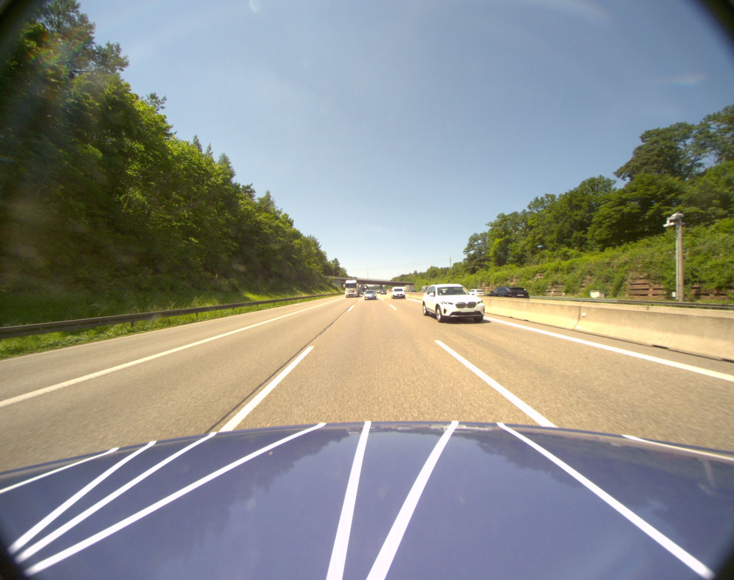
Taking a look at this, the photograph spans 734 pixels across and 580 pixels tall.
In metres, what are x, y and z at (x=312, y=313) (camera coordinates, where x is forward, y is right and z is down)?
(18.62, -4.07, 1.48)

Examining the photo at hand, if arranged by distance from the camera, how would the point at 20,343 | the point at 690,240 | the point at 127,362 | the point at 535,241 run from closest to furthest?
the point at 127,362 → the point at 20,343 → the point at 690,240 → the point at 535,241

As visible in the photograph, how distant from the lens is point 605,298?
31.8 metres

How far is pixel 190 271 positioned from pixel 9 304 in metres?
17.0

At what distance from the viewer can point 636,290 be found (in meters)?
29.0

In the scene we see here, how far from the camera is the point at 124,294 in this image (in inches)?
582

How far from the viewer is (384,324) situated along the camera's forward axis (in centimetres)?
1187

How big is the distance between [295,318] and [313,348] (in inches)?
340

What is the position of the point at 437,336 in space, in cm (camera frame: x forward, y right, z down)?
(855, 228, 144)

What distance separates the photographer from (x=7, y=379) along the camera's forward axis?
540cm

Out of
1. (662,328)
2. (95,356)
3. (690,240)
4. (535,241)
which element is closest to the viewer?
(662,328)

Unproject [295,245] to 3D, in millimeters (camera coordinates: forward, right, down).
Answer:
(62824, -17753, -11515)

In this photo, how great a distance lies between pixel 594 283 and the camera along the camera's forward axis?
33530 mm

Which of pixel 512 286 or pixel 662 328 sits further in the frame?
pixel 512 286

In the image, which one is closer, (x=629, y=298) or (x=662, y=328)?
(x=662, y=328)

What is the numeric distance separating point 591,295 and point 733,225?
12622 millimetres

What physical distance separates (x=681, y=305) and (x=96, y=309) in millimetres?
38865

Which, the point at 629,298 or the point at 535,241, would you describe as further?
the point at 535,241

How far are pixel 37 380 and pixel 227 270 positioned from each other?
29.7 metres

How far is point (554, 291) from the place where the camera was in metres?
41.5

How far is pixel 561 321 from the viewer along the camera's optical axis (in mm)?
8853

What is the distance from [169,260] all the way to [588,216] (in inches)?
3001

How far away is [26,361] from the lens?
6.80 meters
